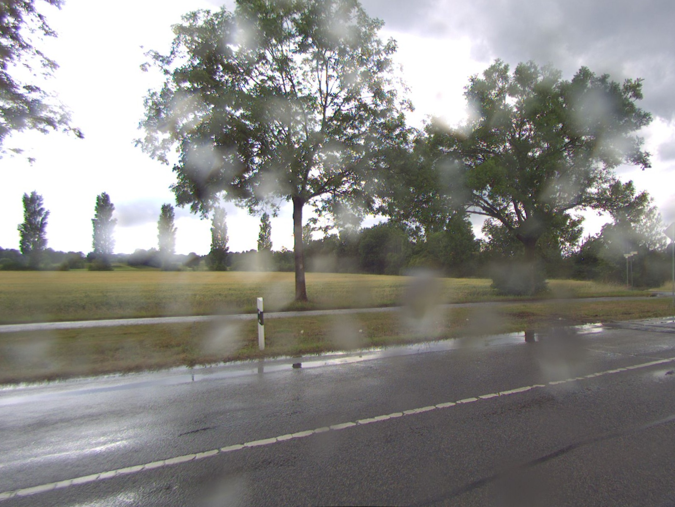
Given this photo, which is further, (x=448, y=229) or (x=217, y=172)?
(x=448, y=229)

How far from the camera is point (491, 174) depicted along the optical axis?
61.7ft

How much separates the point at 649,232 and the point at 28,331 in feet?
231

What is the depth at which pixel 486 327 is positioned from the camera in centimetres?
974

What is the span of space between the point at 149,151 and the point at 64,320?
6.93 metres

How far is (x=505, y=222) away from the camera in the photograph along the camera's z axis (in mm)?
22930

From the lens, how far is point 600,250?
187ft

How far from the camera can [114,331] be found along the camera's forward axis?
379 inches

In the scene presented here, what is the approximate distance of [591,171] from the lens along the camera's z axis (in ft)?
77.6

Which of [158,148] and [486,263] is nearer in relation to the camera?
[158,148]

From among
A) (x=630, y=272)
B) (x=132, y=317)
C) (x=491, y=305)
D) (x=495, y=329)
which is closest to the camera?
(x=495, y=329)

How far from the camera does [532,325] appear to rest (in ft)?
33.8

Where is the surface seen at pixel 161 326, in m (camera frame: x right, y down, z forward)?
(-4.20, 1.68, 10.20)

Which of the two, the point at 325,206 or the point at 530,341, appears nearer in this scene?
the point at 325,206

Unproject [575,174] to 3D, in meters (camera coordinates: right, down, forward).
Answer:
(13.73, -4.36, 23.20)

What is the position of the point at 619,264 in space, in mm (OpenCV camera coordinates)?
(38764, 1438, 54902)

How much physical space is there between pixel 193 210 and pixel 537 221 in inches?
693

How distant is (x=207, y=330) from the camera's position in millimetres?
9910

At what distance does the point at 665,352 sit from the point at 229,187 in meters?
11.2

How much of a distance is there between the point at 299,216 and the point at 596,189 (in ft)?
66.8

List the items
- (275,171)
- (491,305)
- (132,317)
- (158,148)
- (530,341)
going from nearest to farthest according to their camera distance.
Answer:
(275,171) → (132,317) → (491,305) → (158,148) → (530,341)

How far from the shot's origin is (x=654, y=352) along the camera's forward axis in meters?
6.69

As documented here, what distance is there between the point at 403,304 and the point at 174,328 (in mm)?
9069
